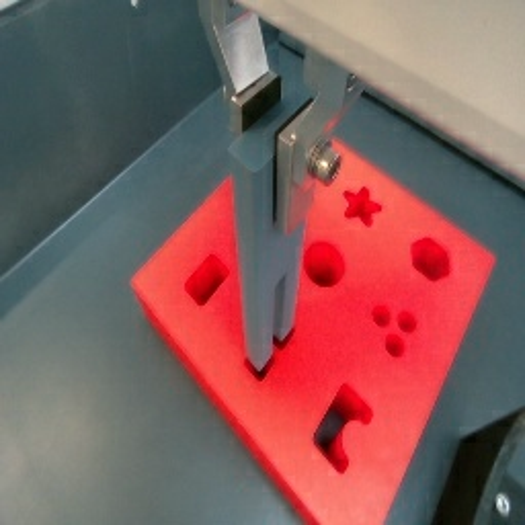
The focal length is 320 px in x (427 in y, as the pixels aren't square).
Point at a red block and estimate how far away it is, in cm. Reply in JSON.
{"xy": [337, 419], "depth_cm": 27.0}
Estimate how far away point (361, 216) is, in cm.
31.2
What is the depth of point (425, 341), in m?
0.249
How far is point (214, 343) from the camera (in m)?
0.249
